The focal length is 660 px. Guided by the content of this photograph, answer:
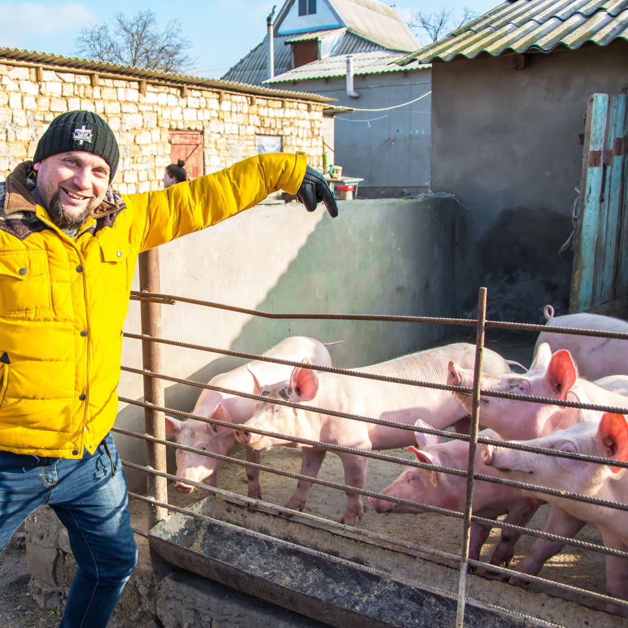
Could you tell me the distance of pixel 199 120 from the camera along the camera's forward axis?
39.4ft

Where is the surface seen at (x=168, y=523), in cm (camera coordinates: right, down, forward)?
(-59, 85, 267)

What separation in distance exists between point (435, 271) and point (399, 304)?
0.79 metres

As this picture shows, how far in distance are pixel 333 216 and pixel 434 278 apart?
4.83 metres

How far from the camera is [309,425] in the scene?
345 centimetres

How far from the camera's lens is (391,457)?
215 cm

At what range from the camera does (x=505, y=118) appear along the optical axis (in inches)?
271

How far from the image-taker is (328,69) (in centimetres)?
2139

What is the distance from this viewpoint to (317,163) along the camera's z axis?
1496cm

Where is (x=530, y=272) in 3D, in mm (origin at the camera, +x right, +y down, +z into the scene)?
(2325, -448, 7098)

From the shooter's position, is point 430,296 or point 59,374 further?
point 430,296

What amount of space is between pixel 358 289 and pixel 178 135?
707 cm

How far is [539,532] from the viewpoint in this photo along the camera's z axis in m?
2.02

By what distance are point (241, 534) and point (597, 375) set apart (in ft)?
8.86

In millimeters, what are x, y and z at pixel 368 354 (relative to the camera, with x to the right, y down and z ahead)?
(503, 375, 6035)

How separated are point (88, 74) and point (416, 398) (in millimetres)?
8268

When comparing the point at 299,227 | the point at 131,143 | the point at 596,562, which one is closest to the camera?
the point at 596,562

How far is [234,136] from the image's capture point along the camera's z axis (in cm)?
1297

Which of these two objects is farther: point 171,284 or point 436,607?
point 171,284

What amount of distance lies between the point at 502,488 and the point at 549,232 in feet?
15.1

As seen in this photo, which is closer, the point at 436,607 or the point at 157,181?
the point at 436,607

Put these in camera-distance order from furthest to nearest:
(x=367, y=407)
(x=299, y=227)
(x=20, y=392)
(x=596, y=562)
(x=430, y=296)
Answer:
(x=430, y=296), (x=299, y=227), (x=367, y=407), (x=596, y=562), (x=20, y=392)

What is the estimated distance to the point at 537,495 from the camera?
2154mm
